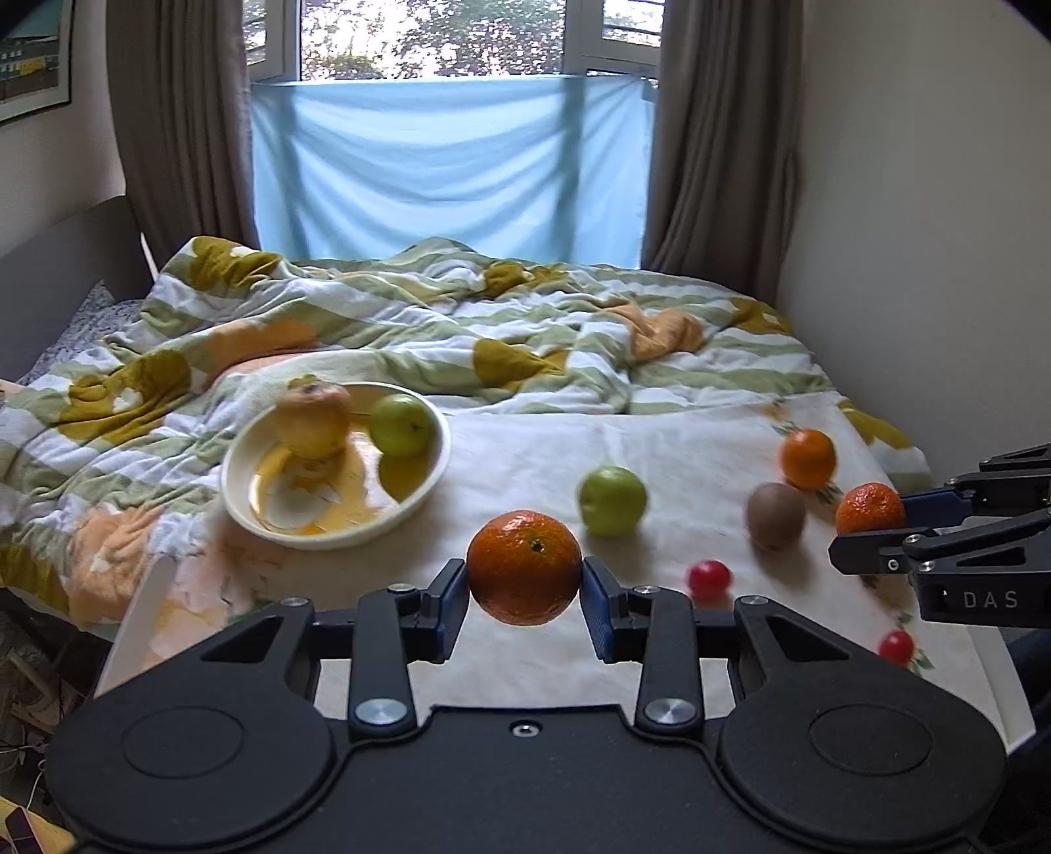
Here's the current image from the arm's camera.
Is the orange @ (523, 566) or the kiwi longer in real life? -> The kiwi
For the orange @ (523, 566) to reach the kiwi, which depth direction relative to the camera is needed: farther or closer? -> Farther
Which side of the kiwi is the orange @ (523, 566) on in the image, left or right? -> Left
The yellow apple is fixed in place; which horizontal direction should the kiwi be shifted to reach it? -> Left
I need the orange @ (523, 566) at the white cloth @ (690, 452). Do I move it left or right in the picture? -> Right
